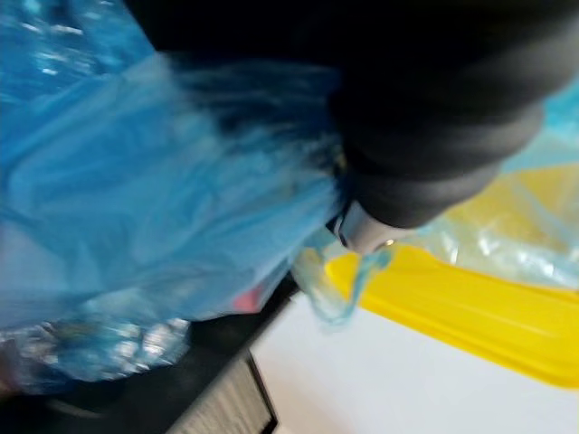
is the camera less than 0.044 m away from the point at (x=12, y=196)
nope
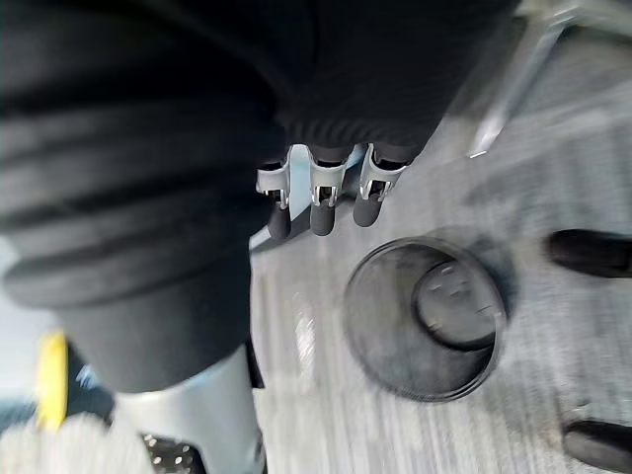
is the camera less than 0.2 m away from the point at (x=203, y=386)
yep
